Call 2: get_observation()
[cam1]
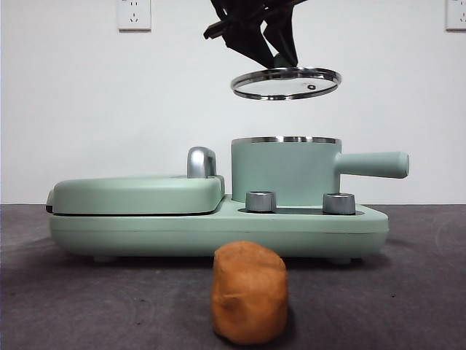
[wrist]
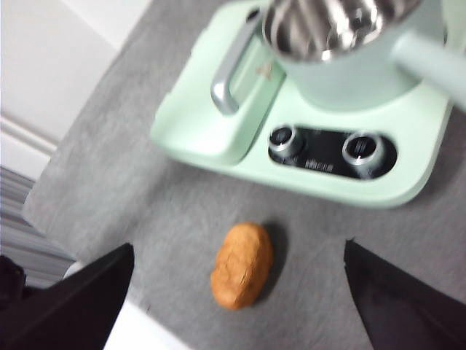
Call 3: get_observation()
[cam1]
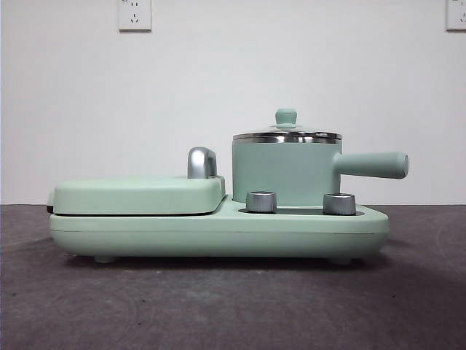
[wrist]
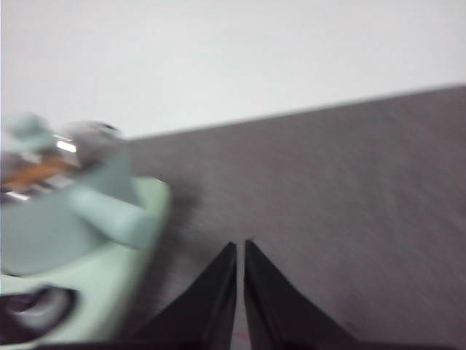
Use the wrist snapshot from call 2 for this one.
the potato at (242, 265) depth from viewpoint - 338mm
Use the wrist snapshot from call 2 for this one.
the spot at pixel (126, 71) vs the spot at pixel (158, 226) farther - The spot at pixel (126, 71)
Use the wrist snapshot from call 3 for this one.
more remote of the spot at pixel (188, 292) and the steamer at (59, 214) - The steamer at (59, 214)
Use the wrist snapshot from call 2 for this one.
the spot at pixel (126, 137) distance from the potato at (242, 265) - 444mm
